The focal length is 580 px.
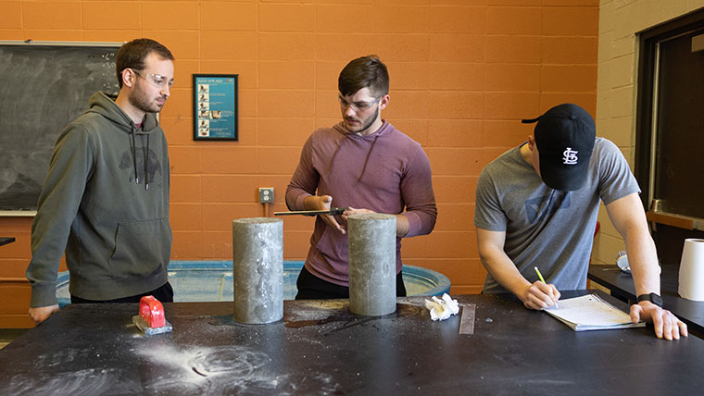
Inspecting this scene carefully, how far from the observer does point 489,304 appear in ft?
5.65

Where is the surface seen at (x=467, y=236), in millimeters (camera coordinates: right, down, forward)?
(795, 265, 3977)

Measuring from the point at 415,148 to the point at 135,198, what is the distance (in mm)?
1030

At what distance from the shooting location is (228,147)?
151 inches

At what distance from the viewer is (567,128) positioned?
1.63 metres

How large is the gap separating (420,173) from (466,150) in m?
1.86

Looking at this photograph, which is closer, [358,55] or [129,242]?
[129,242]

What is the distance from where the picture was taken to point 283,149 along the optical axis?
3.86 meters

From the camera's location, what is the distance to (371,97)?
2078mm

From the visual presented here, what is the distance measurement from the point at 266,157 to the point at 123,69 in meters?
1.78

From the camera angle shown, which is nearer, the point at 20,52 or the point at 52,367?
the point at 52,367

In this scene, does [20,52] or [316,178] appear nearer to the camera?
[316,178]

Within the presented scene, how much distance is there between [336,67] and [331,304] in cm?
241

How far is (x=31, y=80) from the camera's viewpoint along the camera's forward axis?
3.75 metres

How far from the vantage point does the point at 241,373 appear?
120 centimetres

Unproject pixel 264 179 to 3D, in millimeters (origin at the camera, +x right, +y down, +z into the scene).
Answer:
(-588, -128, 3873)

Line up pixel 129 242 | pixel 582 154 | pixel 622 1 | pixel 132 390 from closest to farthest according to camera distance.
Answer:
pixel 132 390 < pixel 582 154 < pixel 129 242 < pixel 622 1

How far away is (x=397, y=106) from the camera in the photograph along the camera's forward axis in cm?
388

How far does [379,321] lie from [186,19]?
2891 millimetres

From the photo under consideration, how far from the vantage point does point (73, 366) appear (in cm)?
123

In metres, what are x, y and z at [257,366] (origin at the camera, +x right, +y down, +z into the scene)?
(-0.20, 0.36, 1.24)

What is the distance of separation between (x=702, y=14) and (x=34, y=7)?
3.87 meters

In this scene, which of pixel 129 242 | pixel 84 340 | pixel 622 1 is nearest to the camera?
pixel 84 340
